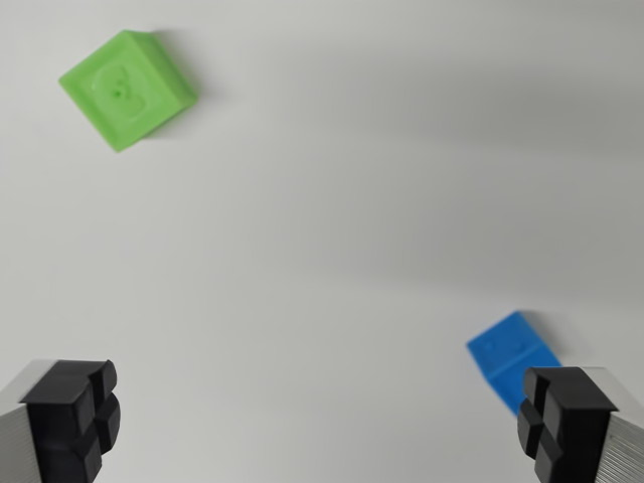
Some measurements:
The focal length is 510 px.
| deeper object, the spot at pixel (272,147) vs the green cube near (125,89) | The spot at pixel (272,147). |
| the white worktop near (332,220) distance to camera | 40.4 cm. |
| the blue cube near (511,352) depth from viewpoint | 40.1 cm. |
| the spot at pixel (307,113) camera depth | 37.5 cm. |
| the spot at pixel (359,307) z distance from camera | 43.1 cm. |
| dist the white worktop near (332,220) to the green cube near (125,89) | 17.3 cm. |
